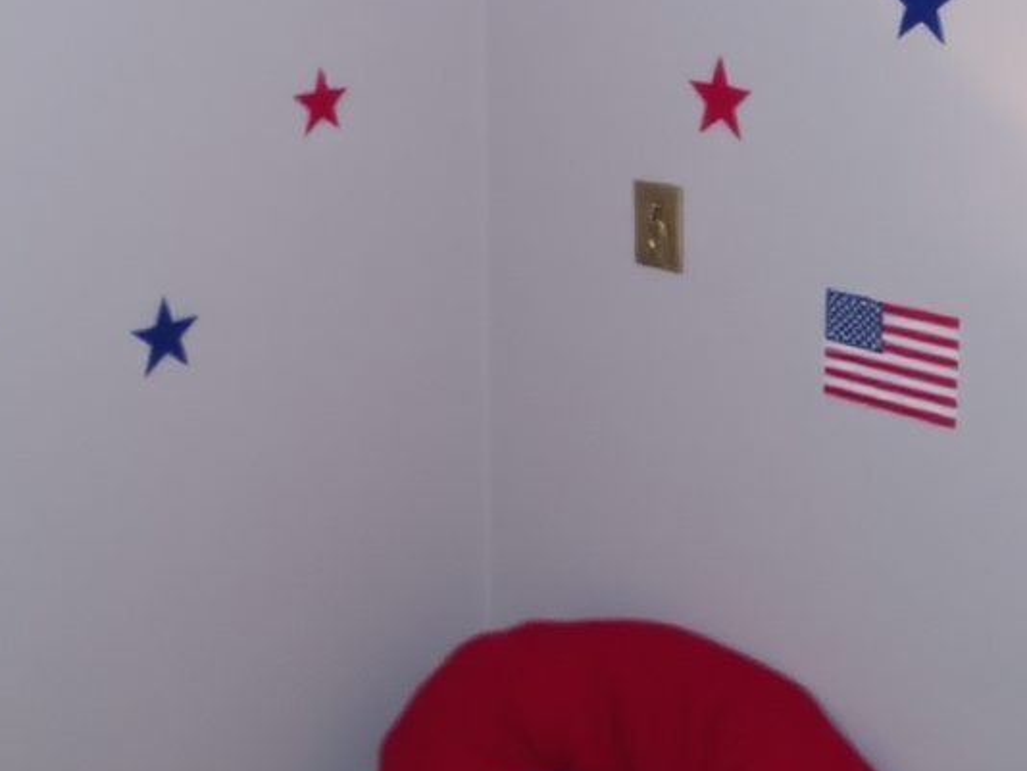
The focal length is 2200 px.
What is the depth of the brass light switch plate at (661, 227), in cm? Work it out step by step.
Endpoints: (658, 182), (658, 271)
Physical size ≈ 11.6 cm
Size in the image = 271 - 182 = 89 px
Depth = focal length * physical size / size in the image = 2200 * 11.6 / 89 = 286.7 cm
